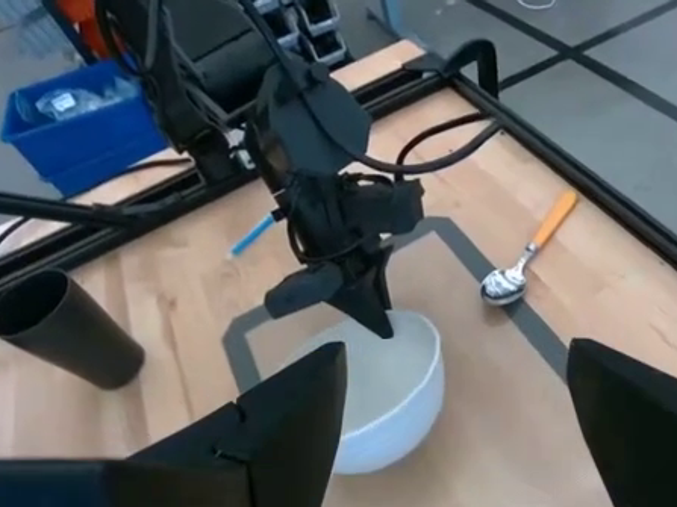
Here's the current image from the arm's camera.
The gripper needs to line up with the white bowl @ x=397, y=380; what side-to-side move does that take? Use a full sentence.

To be in line with the white bowl @ x=397, y=380, the fingertips should slide 20 millimetres left.

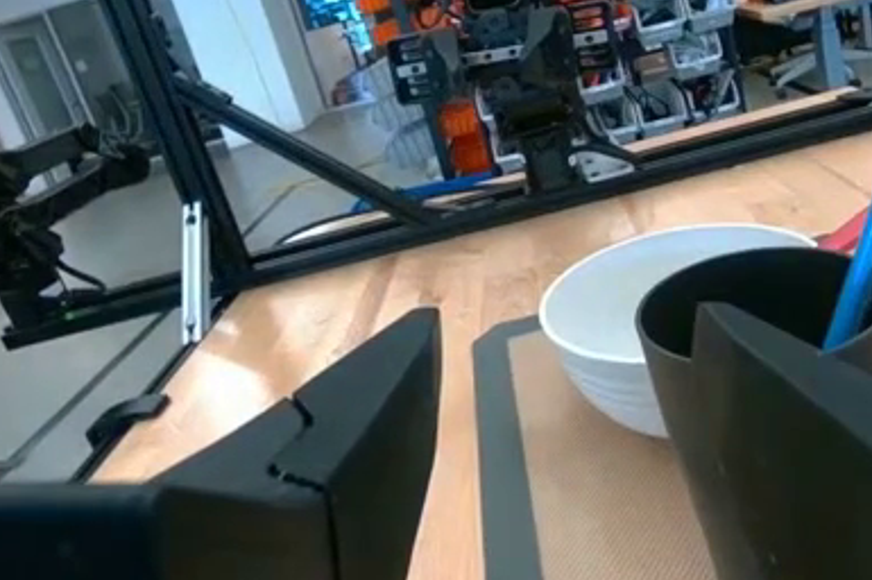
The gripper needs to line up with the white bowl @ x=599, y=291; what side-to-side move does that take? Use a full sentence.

To be in line with the white bowl @ x=599, y=291, the fingertips should slide 50 millimetres right.

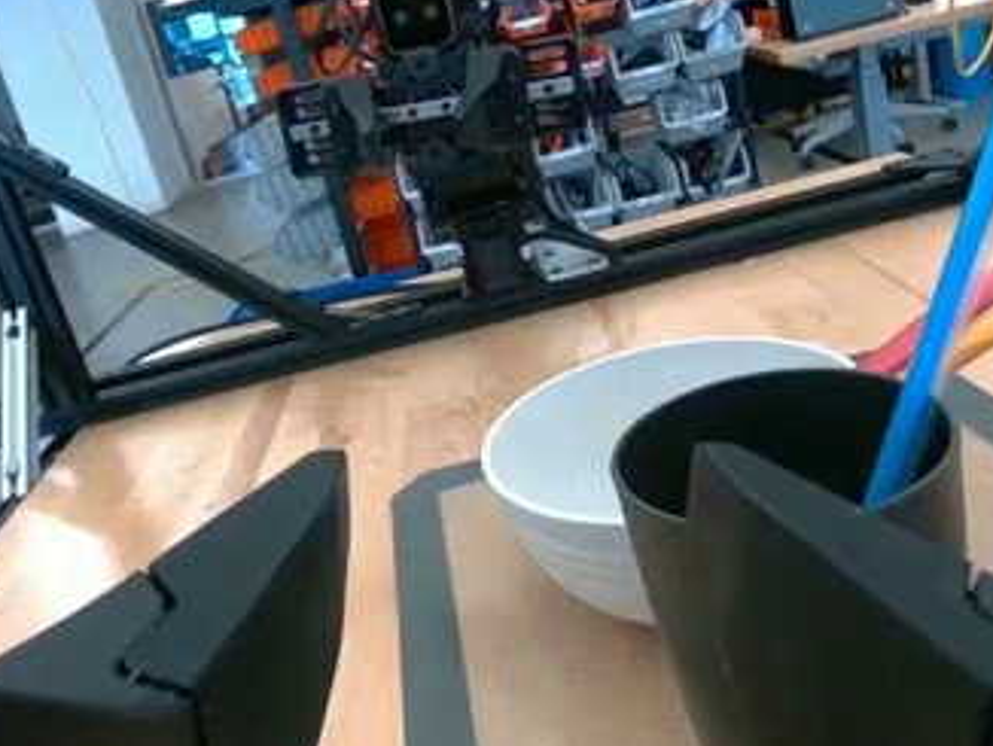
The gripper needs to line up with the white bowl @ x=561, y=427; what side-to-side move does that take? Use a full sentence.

To be in line with the white bowl @ x=561, y=427, the fingertips should slide 50 millimetres right.

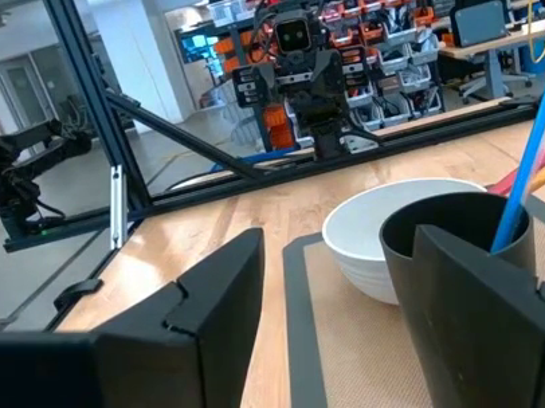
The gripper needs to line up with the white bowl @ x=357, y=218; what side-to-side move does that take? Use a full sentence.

To be in line with the white bowl @ x=357, y=218, the fingertips should slide 50 millimetres right.

